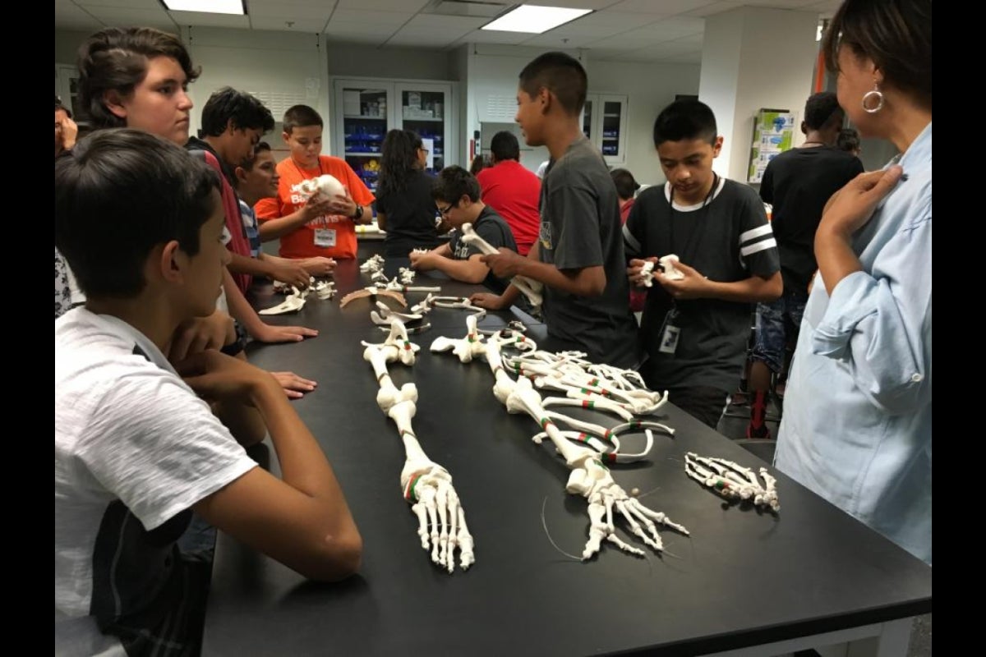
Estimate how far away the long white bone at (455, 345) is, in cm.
189.6
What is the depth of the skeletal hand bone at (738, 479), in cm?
111.9
